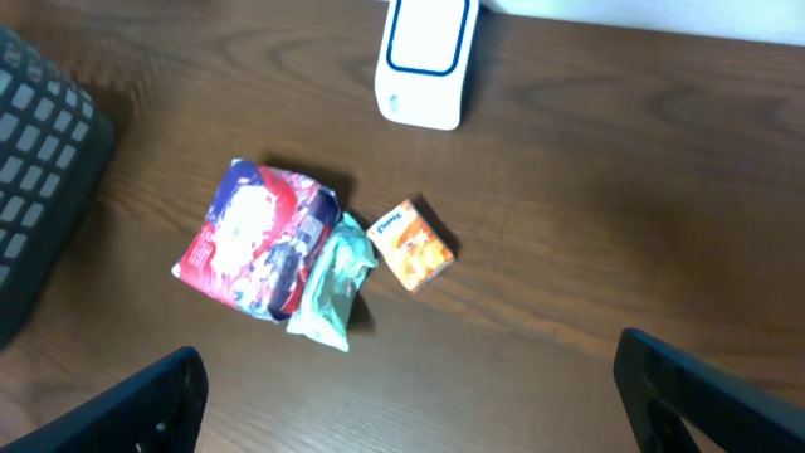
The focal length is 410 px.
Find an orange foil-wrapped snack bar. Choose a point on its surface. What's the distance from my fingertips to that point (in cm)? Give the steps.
Where the fingertips would meet: pixel (397, 374), depth ≈ 9.5 cm
Orange foil-wrapped snack bar: pixel (418, 256), depth ≈ 37.5 cm
Forward = object depth − fingertip depth = 37.5 − 9.5 = 28.0 cm
Right of the fingertips ≈ 1.8 cm
Down from the fingertips ≈ -0.6 cm
Straight-line distance = √(forward² + right² + down²) = √(28.0² + 1.8² + (-0.6)²) = 28.1 cm
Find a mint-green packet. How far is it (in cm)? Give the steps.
Pixel: (345, 262)
Opposite edges: (317, 339), (356, 223)
Apparent size = √((356 − 317)² + (339 − 223)²) = 122 px
Actual size ≈ 11.6 cm
Distance from the camera = focal length × actual size ÷ apparent size = 410 × 11.6 ÷ 122 = 39.0 cm
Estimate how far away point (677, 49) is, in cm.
42.1
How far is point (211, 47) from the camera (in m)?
0.539
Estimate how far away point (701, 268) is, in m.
0.357
